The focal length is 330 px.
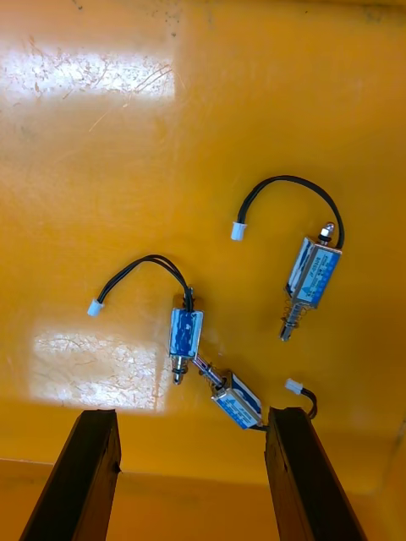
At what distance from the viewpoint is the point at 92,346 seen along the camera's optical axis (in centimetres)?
18.5

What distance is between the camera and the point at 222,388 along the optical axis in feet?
0.588

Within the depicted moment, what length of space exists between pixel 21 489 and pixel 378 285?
0.806 ft

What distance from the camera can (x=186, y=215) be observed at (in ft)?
0.518

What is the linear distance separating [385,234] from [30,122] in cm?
17.2

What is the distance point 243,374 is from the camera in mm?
188

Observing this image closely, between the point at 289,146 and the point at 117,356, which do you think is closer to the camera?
the point at 289,146

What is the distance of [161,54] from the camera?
135 mm

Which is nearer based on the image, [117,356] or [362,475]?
[117,356]

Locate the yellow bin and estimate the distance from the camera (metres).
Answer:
(102, 127), 0.146 metres

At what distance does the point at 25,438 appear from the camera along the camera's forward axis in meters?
0.211

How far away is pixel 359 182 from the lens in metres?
0.150

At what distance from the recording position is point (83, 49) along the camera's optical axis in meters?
0.136

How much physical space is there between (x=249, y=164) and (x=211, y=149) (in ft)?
0.060

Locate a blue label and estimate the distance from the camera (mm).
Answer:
(314, 269), 147 mm

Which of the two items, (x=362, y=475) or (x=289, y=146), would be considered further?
(x=362, y=475)

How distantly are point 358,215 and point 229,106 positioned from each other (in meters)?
0.077

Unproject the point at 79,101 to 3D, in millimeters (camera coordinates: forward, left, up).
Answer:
(142, 50, 69)

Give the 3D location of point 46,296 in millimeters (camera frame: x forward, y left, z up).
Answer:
(175, 78, -18)
